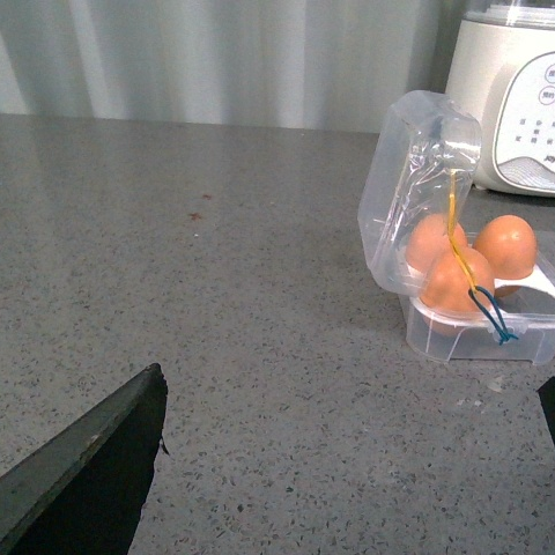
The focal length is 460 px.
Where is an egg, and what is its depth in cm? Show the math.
Pixel: (507, 242)
Opposite edges: (490, 221), (530, 274)
Apparent span = √((530 − 490)² + (274 − 221)²) = 66 px
Actual span ≈ 4.3 cm
Distance from the camera = focal length × actual span ÷ apparent span = 460 × 4.3 ÷ 66 = 30.0 cm
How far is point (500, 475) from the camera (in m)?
0.205
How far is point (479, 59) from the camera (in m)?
0.465
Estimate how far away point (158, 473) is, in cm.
20.0
